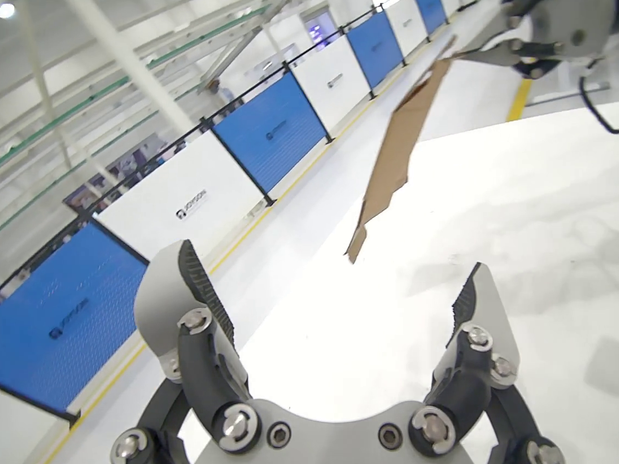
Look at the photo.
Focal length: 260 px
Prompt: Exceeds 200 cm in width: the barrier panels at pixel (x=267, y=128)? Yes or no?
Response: no

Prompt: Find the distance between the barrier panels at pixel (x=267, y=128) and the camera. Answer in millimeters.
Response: Its depth is about 3134 mm.

